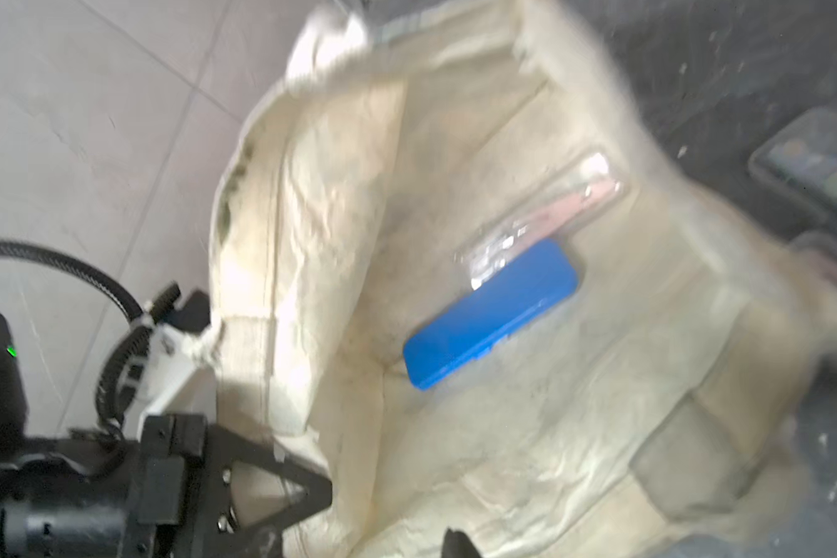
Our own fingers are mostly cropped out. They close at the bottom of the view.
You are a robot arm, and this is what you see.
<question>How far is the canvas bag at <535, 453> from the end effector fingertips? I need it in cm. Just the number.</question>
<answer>19.6</answer>
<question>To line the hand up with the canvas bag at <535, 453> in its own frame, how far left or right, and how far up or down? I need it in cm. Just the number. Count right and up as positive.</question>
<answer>(9.9, -10.3)</answer>
